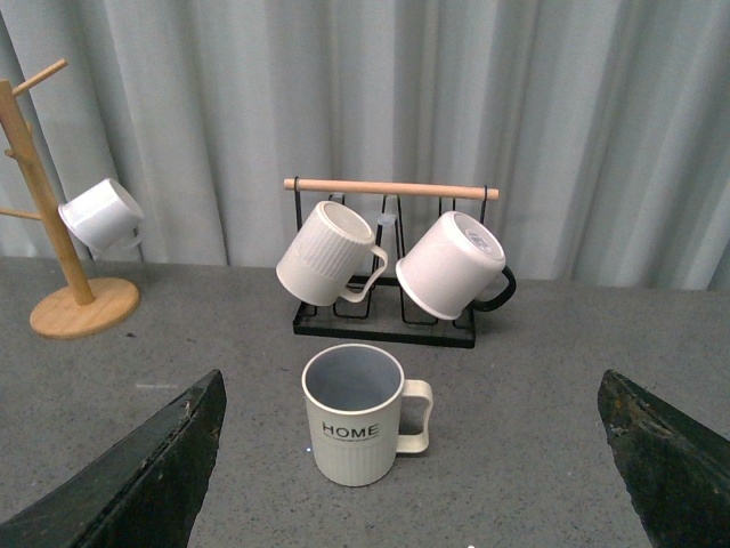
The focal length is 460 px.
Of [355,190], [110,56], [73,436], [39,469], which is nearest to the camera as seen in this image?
[39,469]

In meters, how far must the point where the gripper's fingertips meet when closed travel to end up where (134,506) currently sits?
0.055

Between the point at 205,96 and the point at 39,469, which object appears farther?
the point at 205,96

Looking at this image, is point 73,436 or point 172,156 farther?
point 172,156

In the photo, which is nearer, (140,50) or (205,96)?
(140,50)

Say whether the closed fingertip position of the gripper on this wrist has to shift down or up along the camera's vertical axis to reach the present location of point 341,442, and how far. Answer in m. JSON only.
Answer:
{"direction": "down", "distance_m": 0.105}

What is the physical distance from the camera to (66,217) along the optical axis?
53.1 cm

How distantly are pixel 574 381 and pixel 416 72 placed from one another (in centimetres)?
42.6

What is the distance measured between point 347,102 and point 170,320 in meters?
0.372

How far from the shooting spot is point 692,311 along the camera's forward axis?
0.619m

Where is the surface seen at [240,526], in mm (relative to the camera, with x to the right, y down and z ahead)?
(-100, 196, 358)

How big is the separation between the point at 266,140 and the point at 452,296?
0.330 meters

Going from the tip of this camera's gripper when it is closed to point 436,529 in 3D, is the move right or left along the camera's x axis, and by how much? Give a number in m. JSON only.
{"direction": "right", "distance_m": 0.048}

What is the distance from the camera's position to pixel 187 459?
0.081 m

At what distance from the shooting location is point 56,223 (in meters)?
0.541

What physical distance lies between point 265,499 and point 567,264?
0.545 m

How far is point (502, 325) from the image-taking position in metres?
0.588

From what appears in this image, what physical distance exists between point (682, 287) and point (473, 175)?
14.42 inches

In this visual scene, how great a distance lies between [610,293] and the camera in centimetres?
65.7

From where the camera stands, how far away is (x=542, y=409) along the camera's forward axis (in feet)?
1.525

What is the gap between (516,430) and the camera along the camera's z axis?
44.0 centimetres

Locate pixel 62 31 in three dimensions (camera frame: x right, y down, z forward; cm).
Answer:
(-37.5, -30.6, 55.6)

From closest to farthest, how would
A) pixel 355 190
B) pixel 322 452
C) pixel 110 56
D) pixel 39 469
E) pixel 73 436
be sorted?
pixel 322 452 → pixel 39 469 → pixel 73 436 → pixel 355 190 → pixel 110 56

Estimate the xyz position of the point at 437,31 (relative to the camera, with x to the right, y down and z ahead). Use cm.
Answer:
(9.0, -31.2, 56.8)

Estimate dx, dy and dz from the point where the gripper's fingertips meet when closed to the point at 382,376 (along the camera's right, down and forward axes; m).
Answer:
(0.007, 0.064, 0.308)

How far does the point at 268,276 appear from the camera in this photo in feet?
2.272

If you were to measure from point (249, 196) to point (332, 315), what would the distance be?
0.222 meters
